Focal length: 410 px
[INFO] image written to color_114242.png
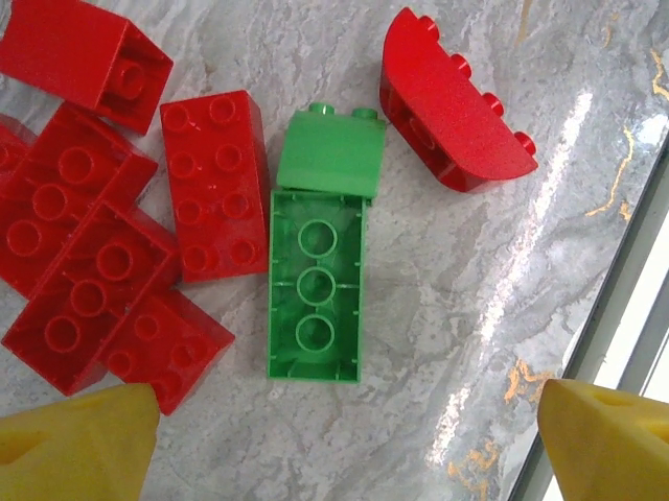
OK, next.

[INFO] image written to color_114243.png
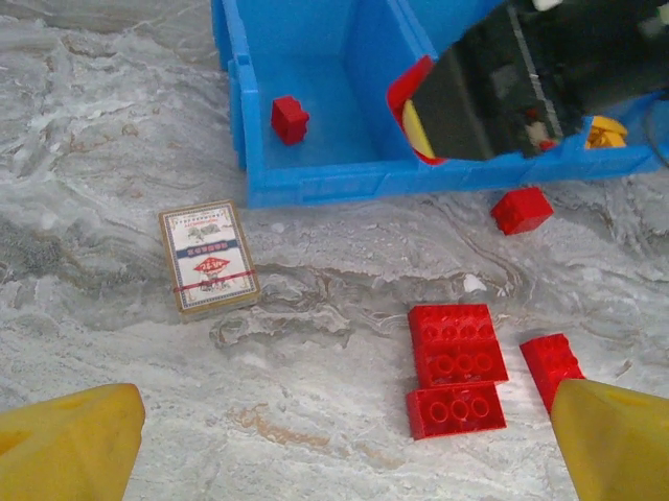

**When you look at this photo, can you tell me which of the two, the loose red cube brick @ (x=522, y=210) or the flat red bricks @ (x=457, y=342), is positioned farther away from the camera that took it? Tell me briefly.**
The loose red cube brick.

